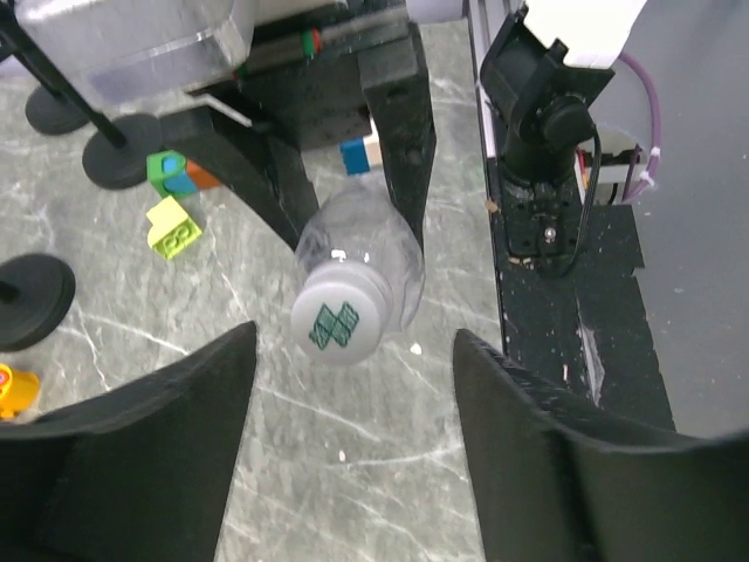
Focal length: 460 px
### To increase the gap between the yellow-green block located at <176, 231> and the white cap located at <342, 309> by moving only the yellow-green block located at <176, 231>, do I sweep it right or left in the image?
left

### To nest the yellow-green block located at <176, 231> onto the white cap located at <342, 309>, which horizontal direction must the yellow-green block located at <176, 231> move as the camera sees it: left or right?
right

